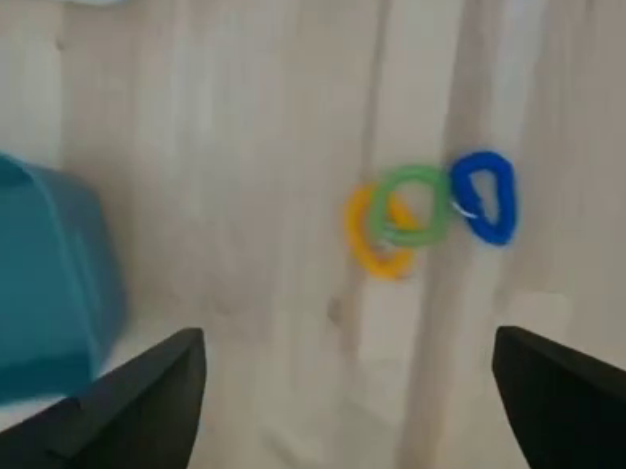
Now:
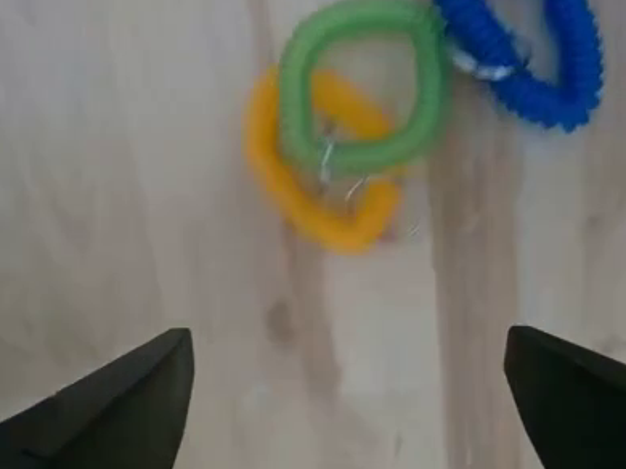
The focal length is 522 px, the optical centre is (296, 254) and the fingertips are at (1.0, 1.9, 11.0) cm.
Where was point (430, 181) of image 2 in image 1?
[428, 256]
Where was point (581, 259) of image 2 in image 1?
[491, 308]
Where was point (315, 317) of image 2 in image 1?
[355, 312]
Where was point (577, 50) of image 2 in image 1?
[506, 213]
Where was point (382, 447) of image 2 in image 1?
[372, 392]
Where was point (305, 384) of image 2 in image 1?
[339, 350]
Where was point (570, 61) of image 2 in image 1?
[503, 217]
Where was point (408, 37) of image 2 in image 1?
[433, 189]
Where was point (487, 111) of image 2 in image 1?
[462, 230]
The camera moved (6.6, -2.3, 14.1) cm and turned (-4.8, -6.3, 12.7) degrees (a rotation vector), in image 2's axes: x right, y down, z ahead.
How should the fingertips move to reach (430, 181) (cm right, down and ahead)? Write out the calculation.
In image 1: (428, 256)
Lens distortion: small
With the camera's turn undone = (428, 256) rotated by (4.8, 6.3, -12.7) degrees = (484, 175)
Disparity in x = 484 - 430 = 54 px
Pixels from centre = 484 - 296 = 188 px
Depth = (focal length * move right - pixels from centre * move ahead) / disparity = (522 * 6.6 - 188 * 14.1) / 54 = (3445.2 - 2650.8) / 54 = 794.4 / 54 = 14.7 cm
Right of the camera = (x - centre x) * depth / focal length = (430 - 296) * 14.7 / 522 = 3.8 cm
Down from the camera = (y - centre y) * depth / focal length = (181 - 254) * 14.7 / 522 = -2.1 cm
From the fingertips = (right, down, depth) - fingertips = (3.8, -2.1, 14.7) - (1.0, 1.9, 11.0) = (2.8, -4.0, 3.7) cm
If I closed now, would that point be between the fingertips? no
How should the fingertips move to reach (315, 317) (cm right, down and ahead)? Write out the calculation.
In image 1: (355, 312)
Lens distortion: small
With the camera's turn undone = (355, 312) rotated by (4.8, 6.3, -12.7) degrees = (420, 248)
Disparity in x = 420 - 315 = 105 px
Pixels from centre = 420 - 296 = 124 px
Depth = (focal length * move right - pixels from centre * move ahead) / disparity = (522 * 6.6 - 124 * 14.1) / 105 = (3445.2 - 1748.4) / 105 = 1696.8 / 105 = 16.2 cm
Right of the camera = (x - centre x) * depth / focal length = (315 - 296) * 16.2 / 522 = 0.6 cm
Down from the camera = (y - centre y) * depth / focal length = (317 - 254) * 16.2 / 522 = 2.0 cm
From the fingertips = (right, down, depth) - fingertips = (0.6, 2.0, 16.2) - (1.0, 1.9, 11.0) = (-0.4, 0.1, 5.2) cm
If I closed now, would that point be between the fingertips? no
